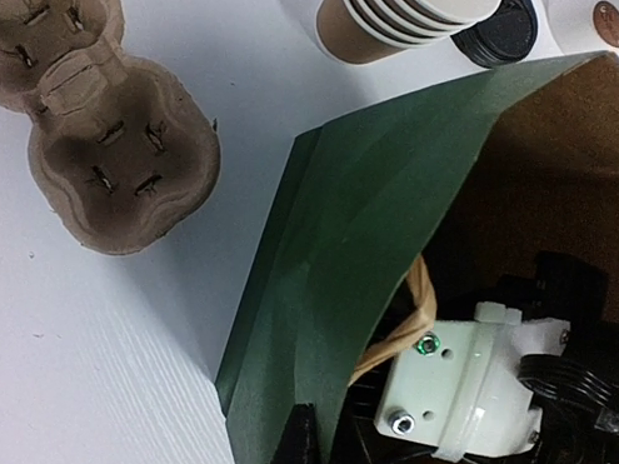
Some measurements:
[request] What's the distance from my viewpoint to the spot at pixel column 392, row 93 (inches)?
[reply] 13.7 in.
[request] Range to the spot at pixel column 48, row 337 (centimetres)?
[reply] 27.9 cm.
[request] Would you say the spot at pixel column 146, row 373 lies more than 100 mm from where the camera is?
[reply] Yep.
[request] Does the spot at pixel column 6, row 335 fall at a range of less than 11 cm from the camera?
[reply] Nope.
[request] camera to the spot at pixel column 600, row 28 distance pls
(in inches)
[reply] 13.5 in.
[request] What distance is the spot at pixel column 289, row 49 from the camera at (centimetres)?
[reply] 31.7 cm.
